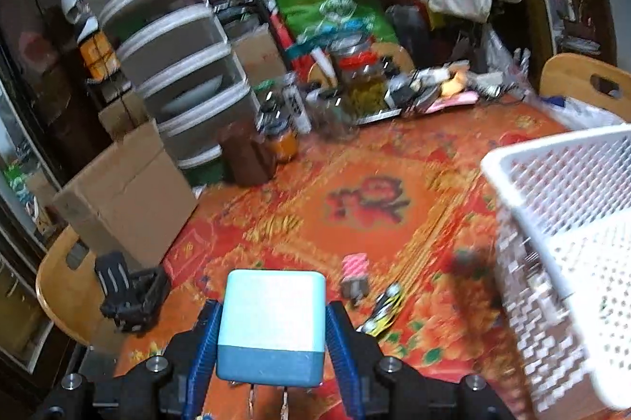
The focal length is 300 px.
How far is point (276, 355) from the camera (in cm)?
9.4
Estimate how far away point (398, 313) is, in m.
0.236
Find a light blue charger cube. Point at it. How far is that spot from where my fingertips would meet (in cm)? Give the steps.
Where the fingertips would meet: at (271, 307), depth ≈ 13.1 cm
Light blue charger cube: at (271, 337), depth ≈ 9.8 cm
Ahead = object depth − fingertip depth = 9.8 − 13.1 = -3.3 cm
Right of the fingertips ≈ 0.0 cm
Down from the fingertips ≈ 0.2 cm
Total distance = √(ahead² + right² + down²) = √((-3.3)² + 0.0² + 0.2²) = 3.3 cm
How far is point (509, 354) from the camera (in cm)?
17.2
